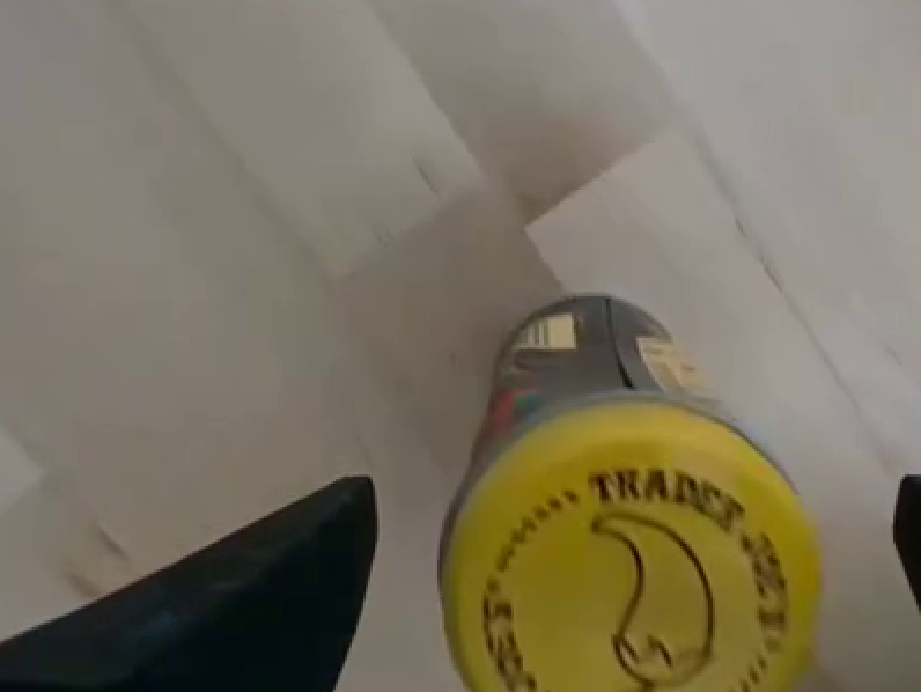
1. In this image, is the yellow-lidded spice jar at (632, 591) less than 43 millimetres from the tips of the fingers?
Yes
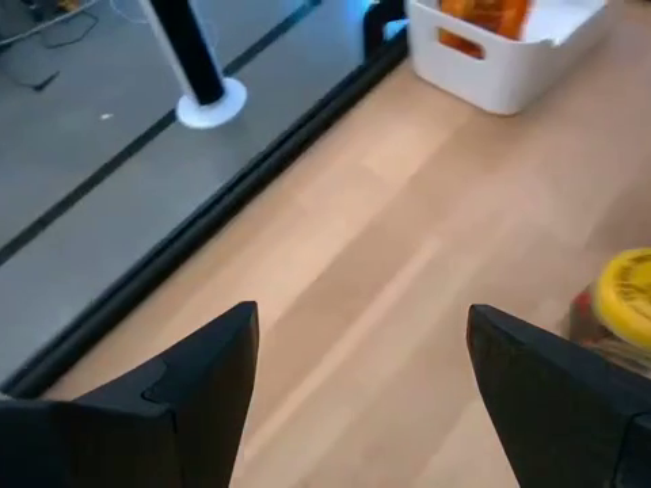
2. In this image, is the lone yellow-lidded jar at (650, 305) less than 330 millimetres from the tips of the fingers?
Yes
